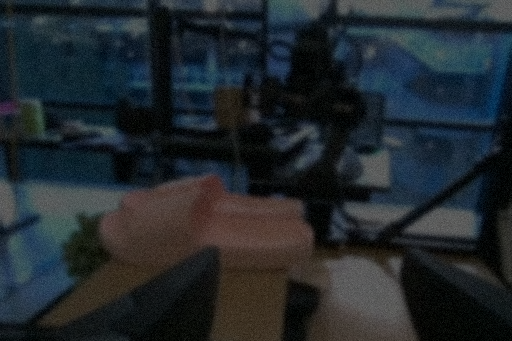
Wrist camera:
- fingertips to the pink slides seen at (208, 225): 34 cm
